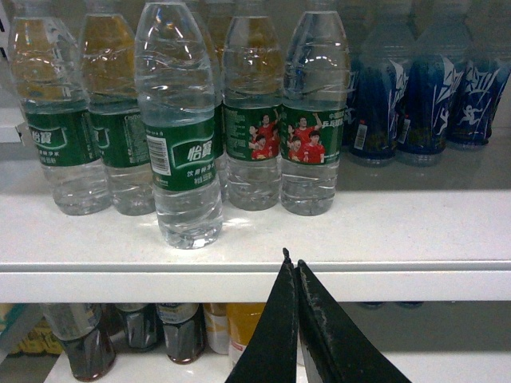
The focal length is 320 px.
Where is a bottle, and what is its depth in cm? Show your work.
Location: (43, 51)
Opposite edges: (25, 113), (85, 99)
Size in pixels = √((85 − 25)² + (113 − 99)²) = 62 px
Physical size ≈ 5.6 cm
Depth = focal length × physical size / size in pixels = 320 × 5.6 / 62 = 28.9 cm
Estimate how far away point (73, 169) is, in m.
0.328
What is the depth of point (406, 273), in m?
0.285
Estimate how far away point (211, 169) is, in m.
0.277
